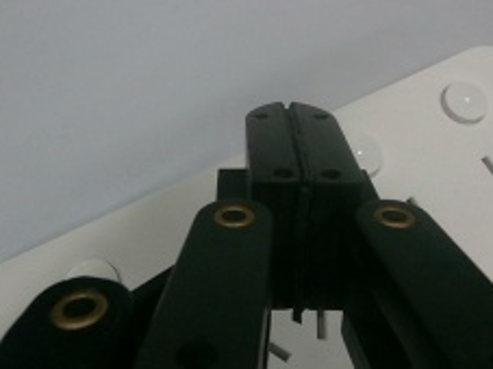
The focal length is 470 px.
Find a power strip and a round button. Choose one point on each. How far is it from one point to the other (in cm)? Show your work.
Power strip: at (470, 144), depth ≈ 14.6 cm
Round button: at (463, 94), depth ≈ 15.0 cm
Offset in the image plane ≈ 1.6 cm
Depth offset = 15.0 - 14.6 = 0.4 cm
Total distance = √(offset in the image plane² + depth offset²) = √(1.6² + 0.4²) = 1.6 cm
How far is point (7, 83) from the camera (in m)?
0.18
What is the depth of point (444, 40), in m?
0.20
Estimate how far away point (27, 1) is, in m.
0.20
